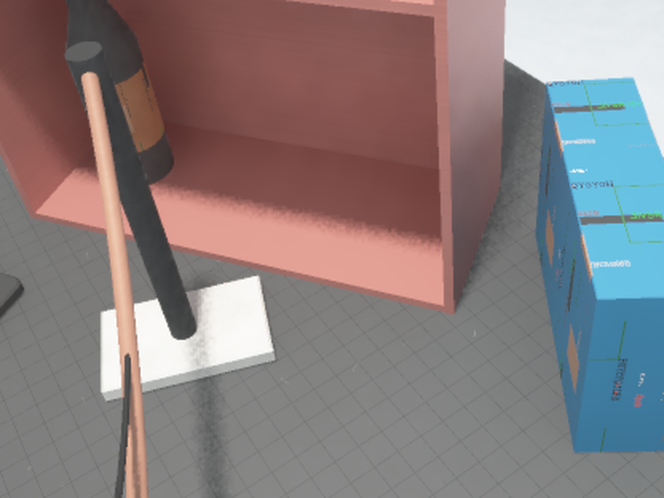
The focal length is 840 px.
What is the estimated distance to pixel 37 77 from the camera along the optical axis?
74.2cm

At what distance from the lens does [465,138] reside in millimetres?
570

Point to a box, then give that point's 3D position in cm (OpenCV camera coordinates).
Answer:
[616, 268], at (15.7, 1.1, 46.4)

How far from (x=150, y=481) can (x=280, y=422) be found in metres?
0.10

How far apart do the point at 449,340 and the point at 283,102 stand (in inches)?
10.97

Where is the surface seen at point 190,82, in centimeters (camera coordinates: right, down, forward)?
(-13.5, -16.0, 80.0)

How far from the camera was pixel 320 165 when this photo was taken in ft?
2.57

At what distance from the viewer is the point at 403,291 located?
2.185 feet

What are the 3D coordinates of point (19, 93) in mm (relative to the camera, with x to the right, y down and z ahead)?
(-270, -135, 726)

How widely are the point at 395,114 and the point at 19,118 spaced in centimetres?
32.8

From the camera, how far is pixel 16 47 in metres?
0.71

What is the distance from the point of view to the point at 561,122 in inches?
21.89

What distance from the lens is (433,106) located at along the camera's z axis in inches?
27.94

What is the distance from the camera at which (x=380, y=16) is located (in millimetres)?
664
